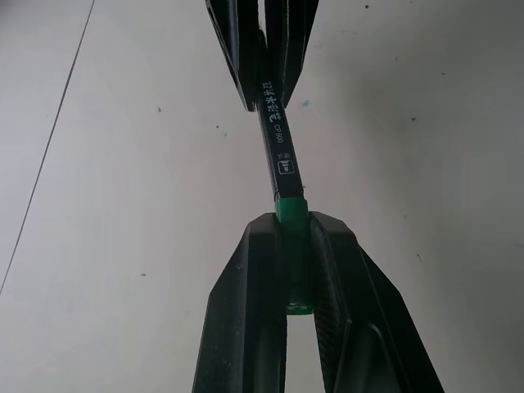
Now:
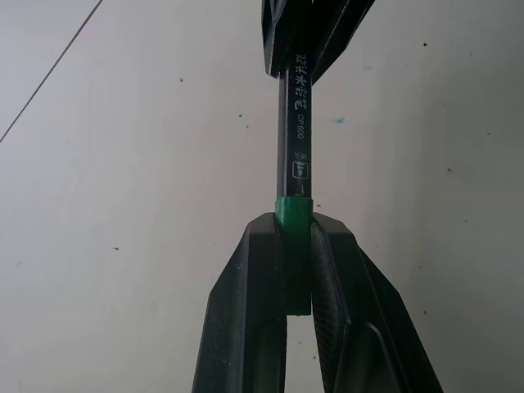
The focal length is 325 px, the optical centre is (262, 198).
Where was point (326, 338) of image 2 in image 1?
on the gripper
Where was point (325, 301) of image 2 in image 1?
on the gripper
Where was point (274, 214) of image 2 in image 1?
on the gripper
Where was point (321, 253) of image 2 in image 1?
on the gripper
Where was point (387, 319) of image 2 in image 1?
on the gripper
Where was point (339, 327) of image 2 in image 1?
on the gripper
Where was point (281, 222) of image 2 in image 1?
on the gripper
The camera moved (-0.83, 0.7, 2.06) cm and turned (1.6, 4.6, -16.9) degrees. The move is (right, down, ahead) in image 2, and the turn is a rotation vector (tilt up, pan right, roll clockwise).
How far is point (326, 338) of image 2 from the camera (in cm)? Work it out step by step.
Same point in image 1: it moves with the camera, so can't triangulate
Estimated depth ≈ 7.2 cm
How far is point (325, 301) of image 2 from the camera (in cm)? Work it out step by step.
Same point in image 1: it moves with the camera, so can't triangulate
Estimated depth ≈ 7.3 cm
